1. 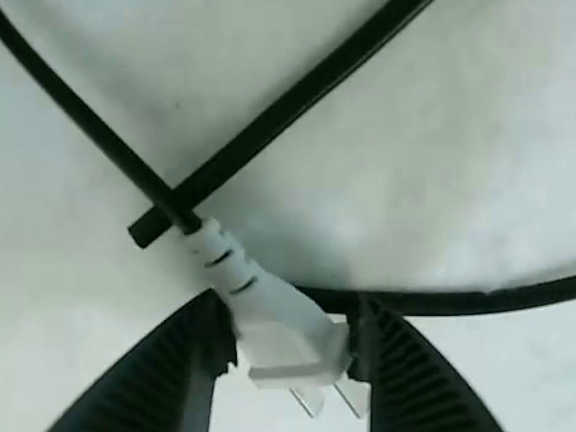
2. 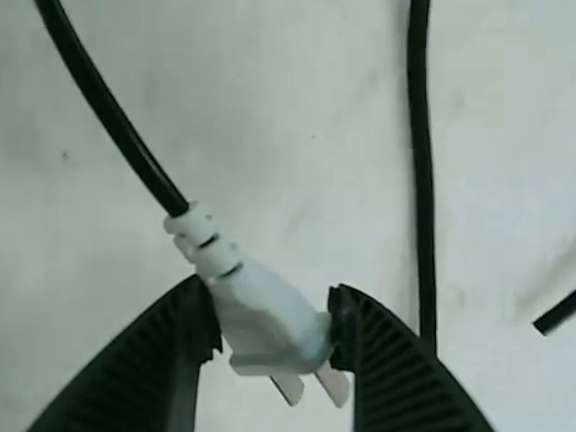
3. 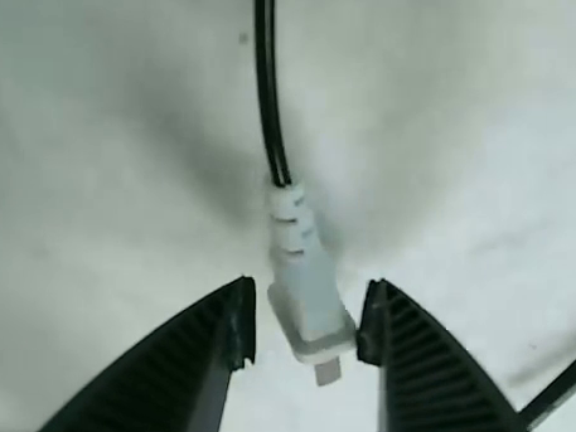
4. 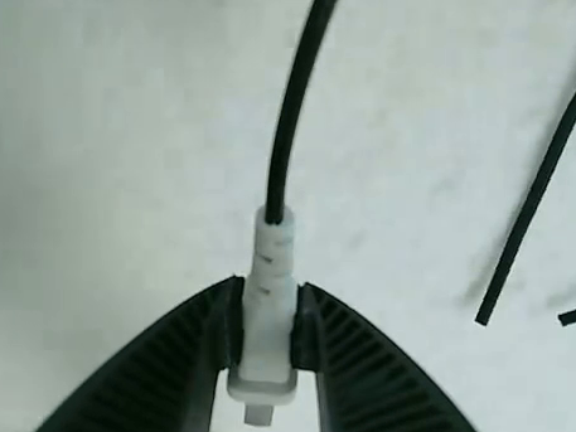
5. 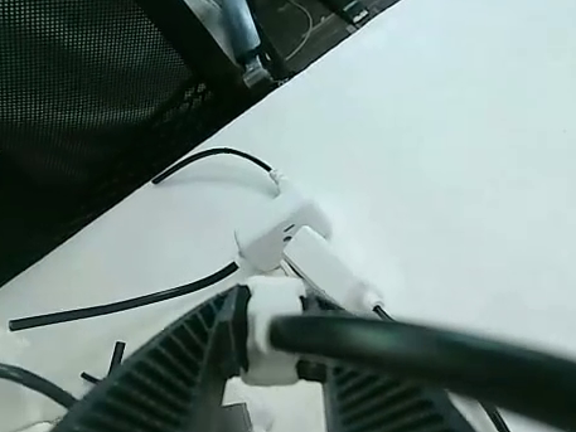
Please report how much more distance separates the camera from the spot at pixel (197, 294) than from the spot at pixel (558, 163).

6.2 centimeters

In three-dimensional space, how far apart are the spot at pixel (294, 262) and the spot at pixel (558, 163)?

14.4 centimeters

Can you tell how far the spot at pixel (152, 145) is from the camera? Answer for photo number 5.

77.0 centimeters

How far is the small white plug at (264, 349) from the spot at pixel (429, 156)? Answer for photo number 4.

11.9 centimeters

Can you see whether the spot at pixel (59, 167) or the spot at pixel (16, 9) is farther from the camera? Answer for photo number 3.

The spot at pixel (59, 167)

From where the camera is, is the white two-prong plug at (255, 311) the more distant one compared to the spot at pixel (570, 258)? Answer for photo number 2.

No

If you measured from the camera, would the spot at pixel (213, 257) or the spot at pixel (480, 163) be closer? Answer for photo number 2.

The spot at pixel (213, 257)

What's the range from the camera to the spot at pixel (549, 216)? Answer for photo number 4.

22.5 centimeters

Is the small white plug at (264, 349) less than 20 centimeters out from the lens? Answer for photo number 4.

Yes

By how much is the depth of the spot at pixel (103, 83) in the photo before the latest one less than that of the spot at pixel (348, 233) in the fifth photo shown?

12.1 centimeters

